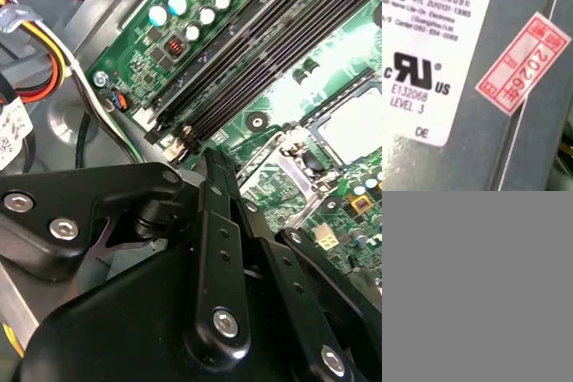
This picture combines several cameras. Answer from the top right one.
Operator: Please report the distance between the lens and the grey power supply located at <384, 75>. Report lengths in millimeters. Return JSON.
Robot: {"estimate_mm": 50}
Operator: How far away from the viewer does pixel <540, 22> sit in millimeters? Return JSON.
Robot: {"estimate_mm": 48}
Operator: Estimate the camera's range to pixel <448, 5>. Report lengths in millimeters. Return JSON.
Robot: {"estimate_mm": 50}
